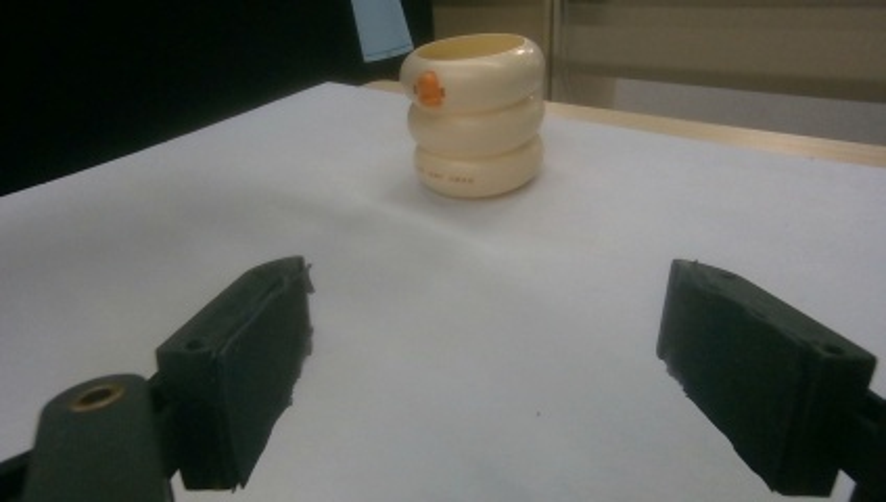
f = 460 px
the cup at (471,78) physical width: 9.5 cm
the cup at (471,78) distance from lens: 28.8 cm
